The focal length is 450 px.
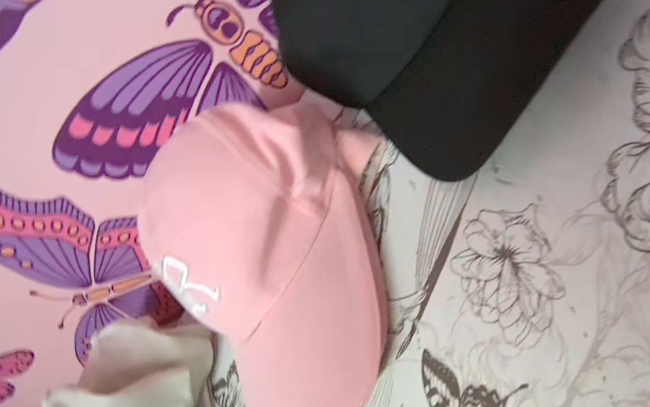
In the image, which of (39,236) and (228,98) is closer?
(228,98)

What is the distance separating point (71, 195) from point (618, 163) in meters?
0.464

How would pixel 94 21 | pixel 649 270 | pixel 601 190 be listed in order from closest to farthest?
pixel 649 270
pixel 601 190
pixel 94 21

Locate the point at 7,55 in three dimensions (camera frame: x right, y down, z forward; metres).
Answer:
(-0.221, -0.097, 0.384)

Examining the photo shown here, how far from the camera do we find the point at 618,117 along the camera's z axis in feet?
0.559

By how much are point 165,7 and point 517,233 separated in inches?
12.14

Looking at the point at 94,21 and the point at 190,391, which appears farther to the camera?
the point at 190,391

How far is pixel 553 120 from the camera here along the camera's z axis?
0.646 feet

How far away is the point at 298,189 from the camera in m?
0.268

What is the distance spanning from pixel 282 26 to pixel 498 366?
8.46 inches

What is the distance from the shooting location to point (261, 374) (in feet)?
0.935

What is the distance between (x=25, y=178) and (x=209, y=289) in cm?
26.2

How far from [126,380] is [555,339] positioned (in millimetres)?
372

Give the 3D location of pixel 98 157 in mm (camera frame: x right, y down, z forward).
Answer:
(-194, -36, 454)

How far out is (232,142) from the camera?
26.8cm

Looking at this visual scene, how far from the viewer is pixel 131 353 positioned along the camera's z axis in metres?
0.438

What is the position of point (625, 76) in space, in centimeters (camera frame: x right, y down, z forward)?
(12.5, -5.0, 17.2)

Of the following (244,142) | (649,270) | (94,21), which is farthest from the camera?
(94,21)

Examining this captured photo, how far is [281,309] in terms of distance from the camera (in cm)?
27.7

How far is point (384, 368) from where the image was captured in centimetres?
26.4

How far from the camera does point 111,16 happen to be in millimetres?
377

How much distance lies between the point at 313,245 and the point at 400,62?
0.112 m

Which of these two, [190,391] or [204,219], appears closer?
[204,219]
